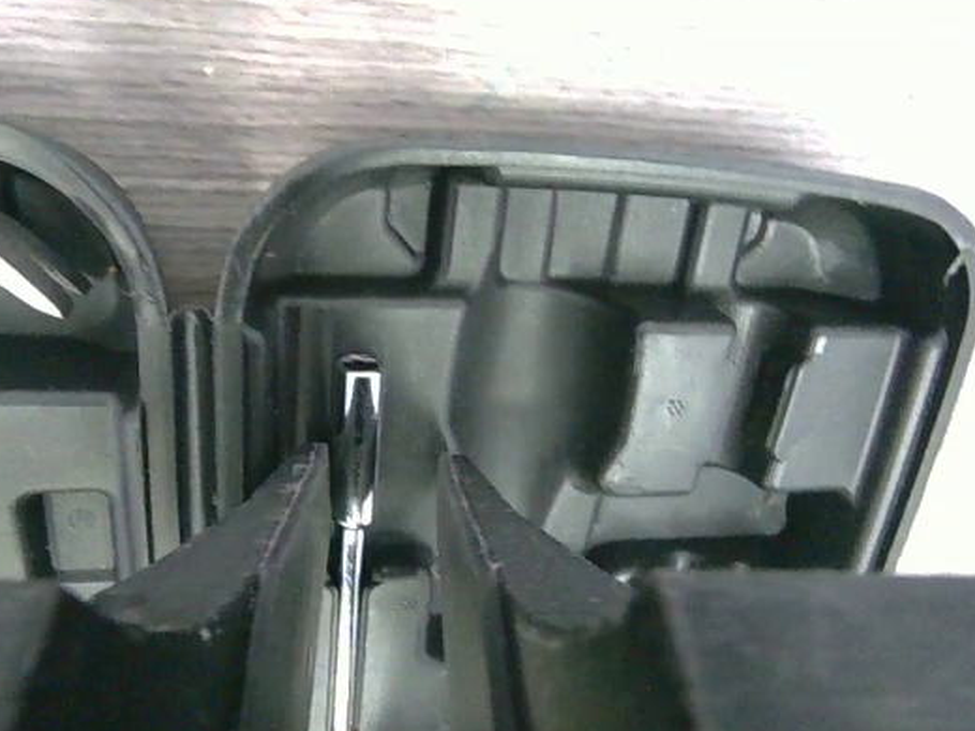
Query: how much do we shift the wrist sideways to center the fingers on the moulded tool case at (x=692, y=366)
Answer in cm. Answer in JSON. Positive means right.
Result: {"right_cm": 5.6}
